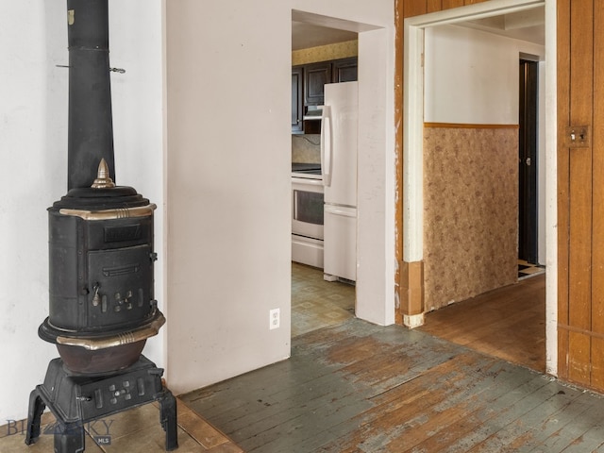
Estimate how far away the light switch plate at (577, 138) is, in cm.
293.6
